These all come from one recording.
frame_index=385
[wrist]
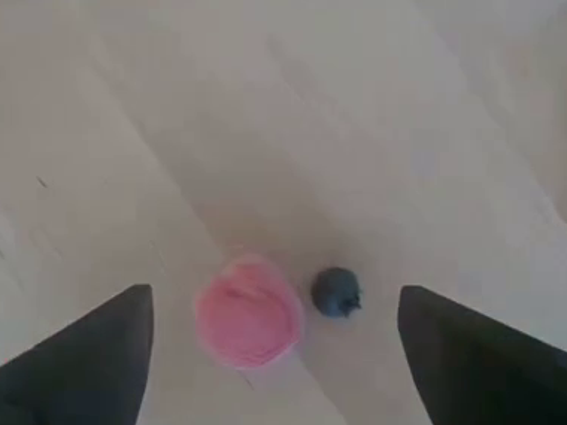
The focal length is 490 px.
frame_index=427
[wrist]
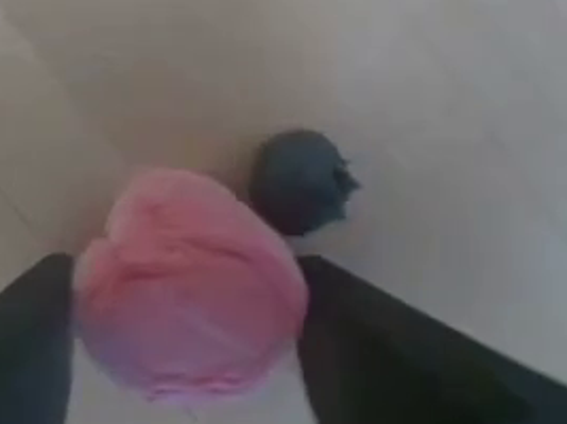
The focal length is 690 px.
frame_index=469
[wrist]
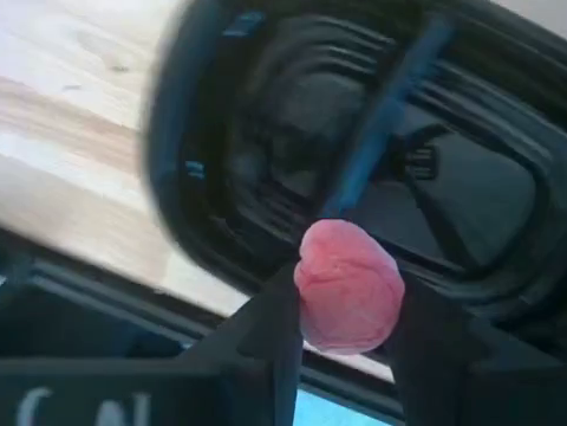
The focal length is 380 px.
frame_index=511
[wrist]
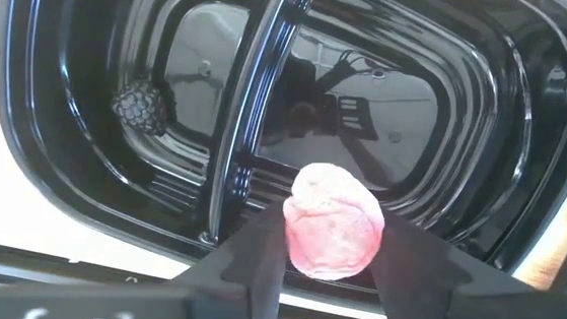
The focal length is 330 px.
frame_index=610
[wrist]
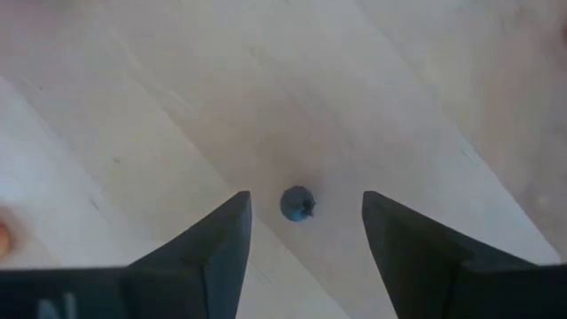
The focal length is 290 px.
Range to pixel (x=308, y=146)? Its depth is about 12.4 cm.
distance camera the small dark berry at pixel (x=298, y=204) It's roughly 12.6 cm from the lens.
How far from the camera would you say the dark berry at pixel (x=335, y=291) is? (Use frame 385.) Roughly 14.3 cm from the viewpoint.
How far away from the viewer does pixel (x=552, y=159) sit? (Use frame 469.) I'd estimate 17.7 cm.
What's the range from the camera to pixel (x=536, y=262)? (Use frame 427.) 11.1 cm from the camera.
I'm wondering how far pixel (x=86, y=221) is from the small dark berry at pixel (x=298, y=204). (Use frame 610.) Approximately 10.1 cm.
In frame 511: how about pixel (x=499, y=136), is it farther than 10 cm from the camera yep
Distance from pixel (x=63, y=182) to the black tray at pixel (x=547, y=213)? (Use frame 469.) Just about 27.2 cm.
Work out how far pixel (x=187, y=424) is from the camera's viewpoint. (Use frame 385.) Close to 14.4 cm.
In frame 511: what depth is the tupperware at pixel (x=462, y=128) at The camera is 16.7 cm from the tupperware at pixel (x=462, y=128).
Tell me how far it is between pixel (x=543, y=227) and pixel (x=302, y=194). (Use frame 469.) They're about 12.7 cm apart.
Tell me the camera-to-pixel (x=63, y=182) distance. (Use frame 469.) 23.7 cm, roughly.
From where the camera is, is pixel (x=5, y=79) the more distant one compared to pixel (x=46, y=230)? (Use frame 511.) nope
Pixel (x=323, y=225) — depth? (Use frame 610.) That's 12.9 cm.
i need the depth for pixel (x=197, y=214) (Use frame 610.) Close to 13.3 cm.
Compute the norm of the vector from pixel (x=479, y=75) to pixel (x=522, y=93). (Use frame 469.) roughly 2.1 cm
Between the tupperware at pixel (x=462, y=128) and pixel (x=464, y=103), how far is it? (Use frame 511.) My estimate is 1.3 cm.
